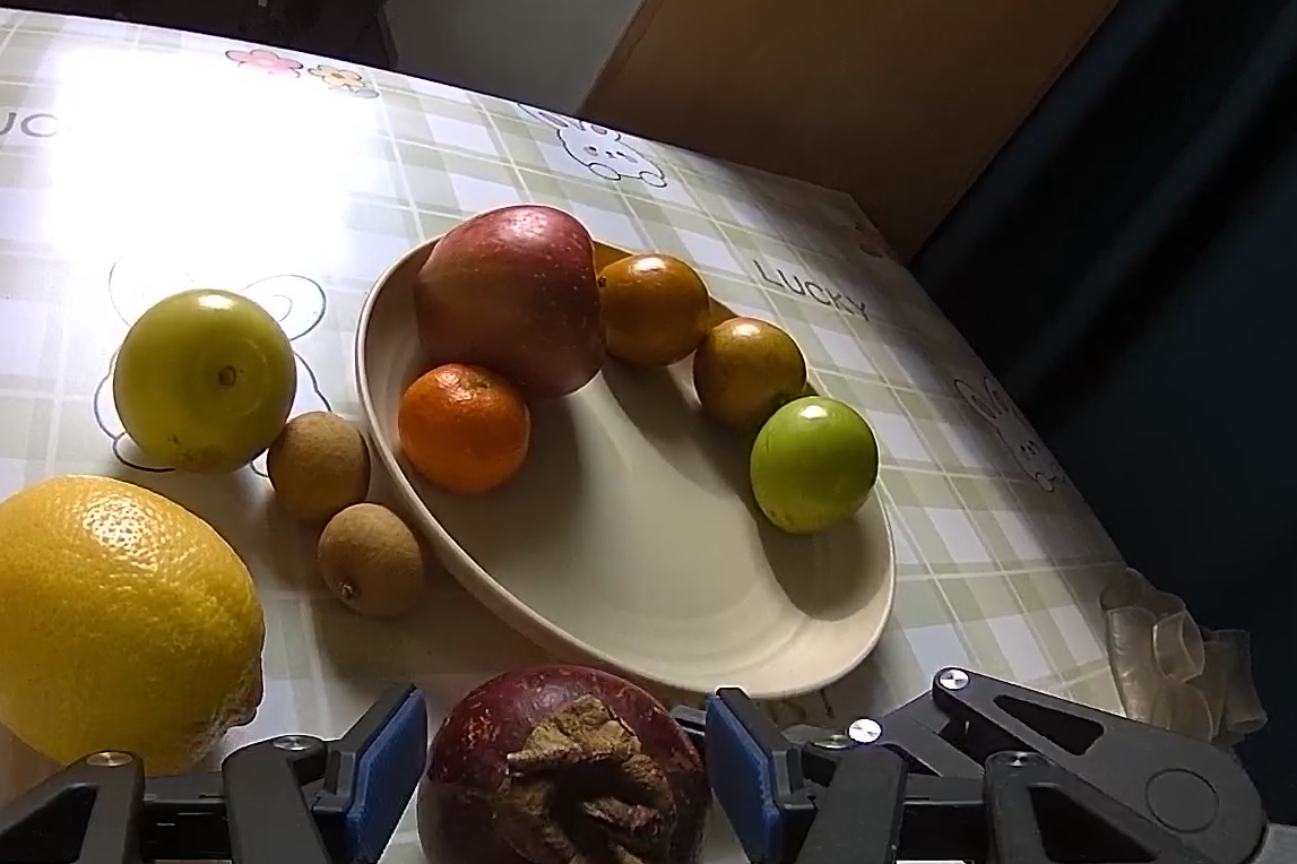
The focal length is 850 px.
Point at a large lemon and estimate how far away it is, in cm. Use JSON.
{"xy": [111, 619], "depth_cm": 12.4}
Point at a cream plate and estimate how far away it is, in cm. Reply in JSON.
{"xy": [671, 602], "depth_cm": 25.6}
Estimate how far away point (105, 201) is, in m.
0.255
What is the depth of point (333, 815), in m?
0.098
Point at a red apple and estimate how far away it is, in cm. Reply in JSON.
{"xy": [512, 296], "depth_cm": 23.7}
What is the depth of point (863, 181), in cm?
66.0
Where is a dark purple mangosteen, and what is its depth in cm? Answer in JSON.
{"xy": [569, 800], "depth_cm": 12.9}
